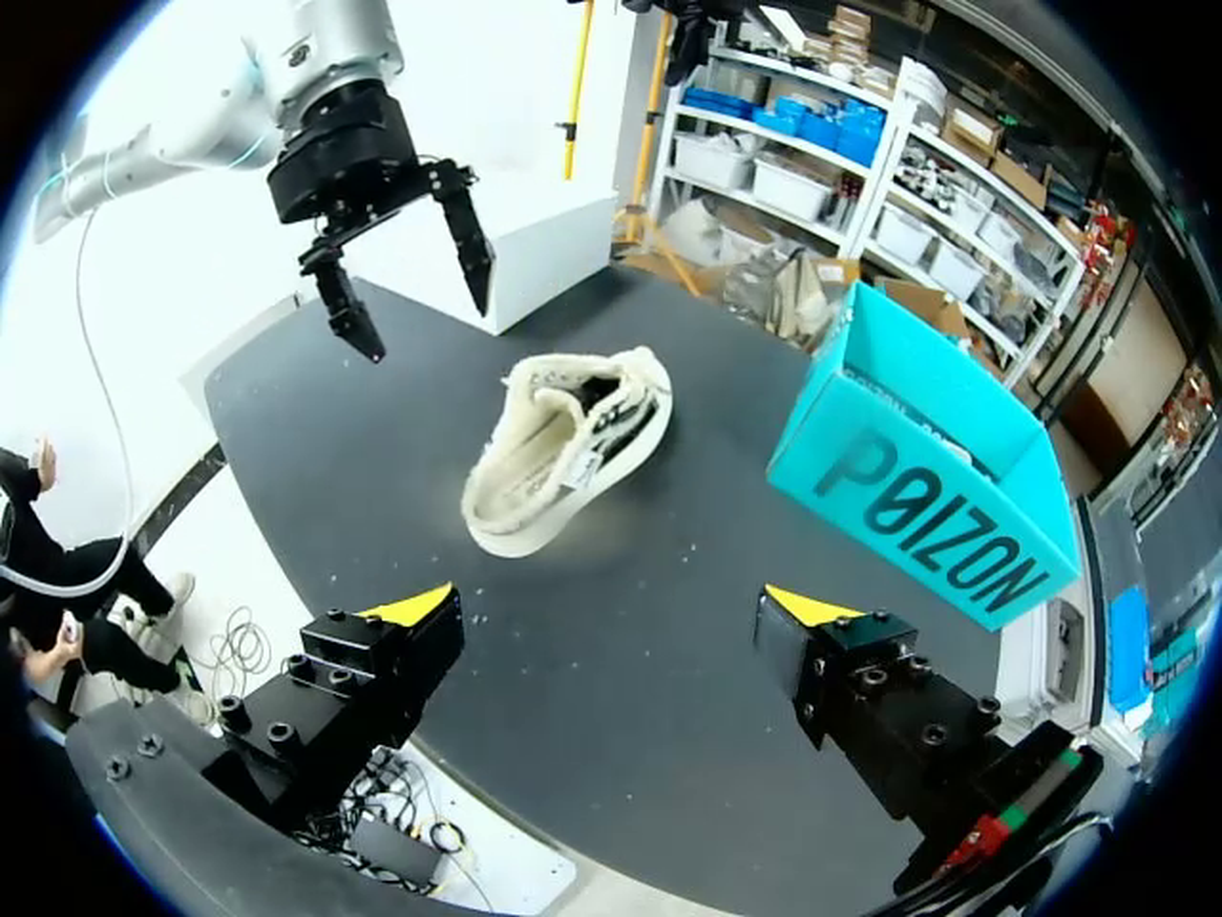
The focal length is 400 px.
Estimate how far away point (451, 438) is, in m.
0.392
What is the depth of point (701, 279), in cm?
210.0
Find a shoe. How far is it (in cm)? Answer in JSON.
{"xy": [583, 421], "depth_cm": 31.1}
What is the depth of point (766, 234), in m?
2.024
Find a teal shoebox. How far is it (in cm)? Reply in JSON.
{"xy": [875, 371], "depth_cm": 49.6}
